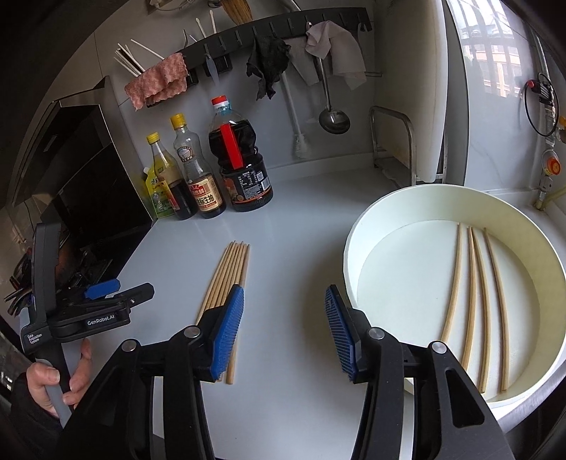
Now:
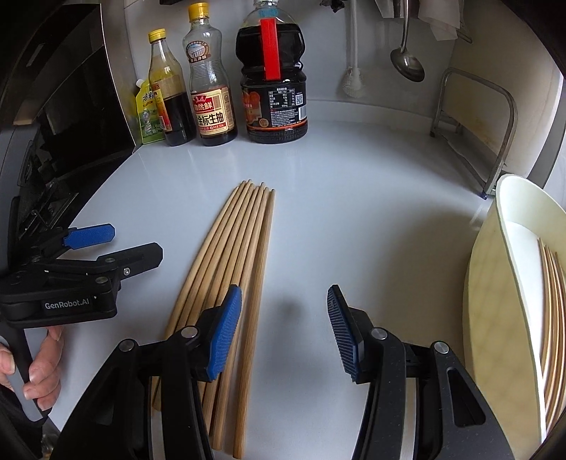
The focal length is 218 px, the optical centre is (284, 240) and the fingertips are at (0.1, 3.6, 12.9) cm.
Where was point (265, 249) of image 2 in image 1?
[243, 285]
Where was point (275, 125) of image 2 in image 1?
[248, 198]
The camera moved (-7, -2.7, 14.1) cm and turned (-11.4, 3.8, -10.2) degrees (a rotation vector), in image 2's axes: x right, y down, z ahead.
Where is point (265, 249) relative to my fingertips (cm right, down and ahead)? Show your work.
Match in image 1: (243, 285)
Lens distortion: small
Corrected for the turn = (243, 285) rotated by (11.4, -3.8, 10.2) degrees = (225, 232)
Disparity in x = 225 − 265 = -40 px
Pixels from centre = 225 − 284 = -59 px
Depth = (focal length × move right − pixels from centre × move ahead) ÷ disparity = (218 × (-7) − (-59) × 14.1) ÷ (-40) = (-1526 − (-831.9)) ÷ (-40) = -694.1 ÷ (-40) = 17.4 cm
Right of the camera = (x − centre x) × depth ÷ focal length = (265 − 284) × 17.4 ÷ 218 = -1.5 cm
Down from the camera = (y − centre y) × depth ÷ focal length = (249 − 240) × 17.4 ÷ 218 = 0.7 cm
From the fingertips = (right, down, depth) − fingertips = (-1.5, 0.7, 17.4) − (0.1, 3.6, 12.9) = (-1.6, -2.9, 4.5) cm
Would closing now pinch that exact spot? no
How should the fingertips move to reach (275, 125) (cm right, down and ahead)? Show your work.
Match in image 1: (248, 198)
Lens distortion: significant, but it mostly cancels in the depth
Corrected for the turn = (248, 198) rotated by (11.4, -3.8, 10.2) degrees = (243, 142)
Disparity in x = 243 − 275 = -32 px
Pixels from centre = 243 − 284 = -41 px
Depth = (focal length × move right − pixels from centre × move ahead) ÷ disparity = (218 × (-7) − (-41) × 14.1) ÷ (-32) = (-1526 − (-578.1)) ÷ (-32) = -947.9 ÷ (-32) = 29.6 cm
Right of the camera ≈ -1.4 cm
Down from the camera ≈ -17.5 cm
From the fingertips = (right, down, depth) − fingertips = (-1.4, -17.5, 29.6) − (0.1, 3.6, 12.9) = (-1.5, -21.1, 16.7) cm
Would closing now pinch that exact spot? no
